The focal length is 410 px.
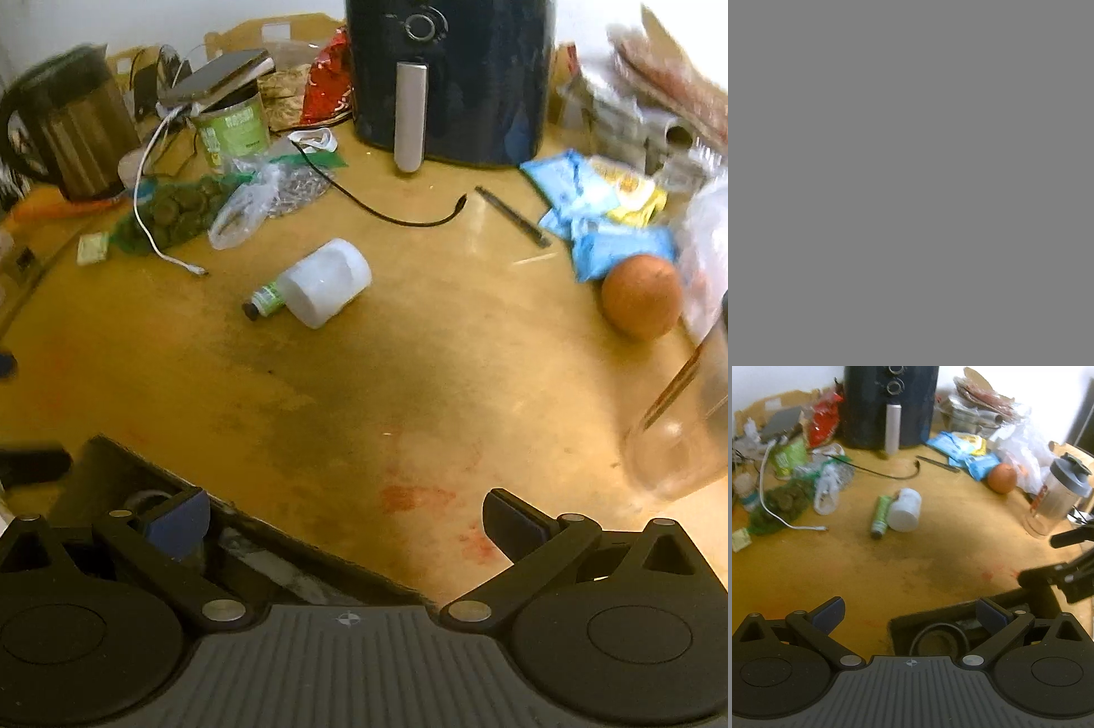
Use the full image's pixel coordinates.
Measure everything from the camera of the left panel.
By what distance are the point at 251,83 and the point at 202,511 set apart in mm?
549

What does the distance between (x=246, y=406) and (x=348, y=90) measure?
1.657ft

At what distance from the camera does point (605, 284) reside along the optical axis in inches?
13.02

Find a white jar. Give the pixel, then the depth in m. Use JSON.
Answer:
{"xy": [325, 290], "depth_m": 0.316}

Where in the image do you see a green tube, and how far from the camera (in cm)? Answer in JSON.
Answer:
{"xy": [265, 299], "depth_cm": 35.4}

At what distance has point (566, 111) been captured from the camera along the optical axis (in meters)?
0.559

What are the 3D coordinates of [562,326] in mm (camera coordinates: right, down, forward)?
(176, -35, 343)

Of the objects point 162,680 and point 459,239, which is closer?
point 162,680

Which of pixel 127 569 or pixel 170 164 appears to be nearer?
pixel 127 569

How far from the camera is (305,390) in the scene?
32.5 centimetres

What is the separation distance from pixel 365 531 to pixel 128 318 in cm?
32.0

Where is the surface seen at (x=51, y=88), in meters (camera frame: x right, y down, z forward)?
(-0.436, -0.407, 0.372)

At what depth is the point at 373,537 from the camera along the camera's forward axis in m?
0.259

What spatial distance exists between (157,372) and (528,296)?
1.129ft

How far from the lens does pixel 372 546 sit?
25.5 centimetres

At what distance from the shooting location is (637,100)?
12.18 inches

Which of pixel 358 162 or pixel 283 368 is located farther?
pixel 358 162

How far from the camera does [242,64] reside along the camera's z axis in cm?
41.4

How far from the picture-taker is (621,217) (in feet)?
1.261
